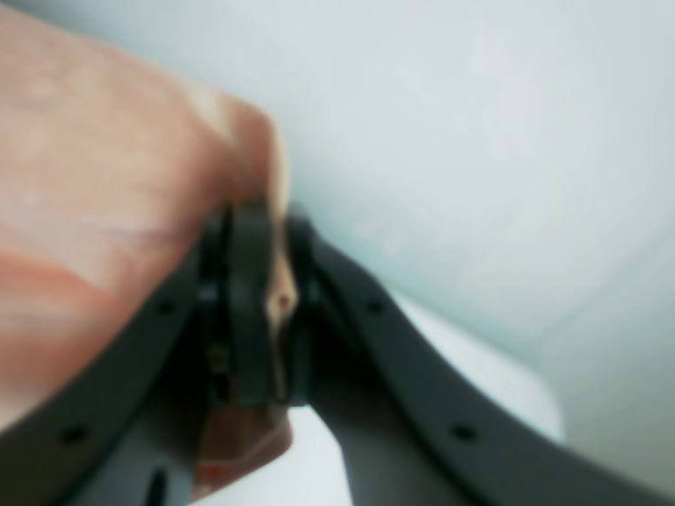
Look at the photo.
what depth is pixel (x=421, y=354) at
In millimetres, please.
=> 75 mm
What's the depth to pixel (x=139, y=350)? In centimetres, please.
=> 7.1 cm
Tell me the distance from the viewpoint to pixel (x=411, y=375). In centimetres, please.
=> 7.0 cm
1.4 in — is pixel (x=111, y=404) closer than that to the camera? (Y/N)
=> N
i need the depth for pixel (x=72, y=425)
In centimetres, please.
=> 5.5 cm
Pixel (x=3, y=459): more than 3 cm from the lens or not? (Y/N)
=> Y
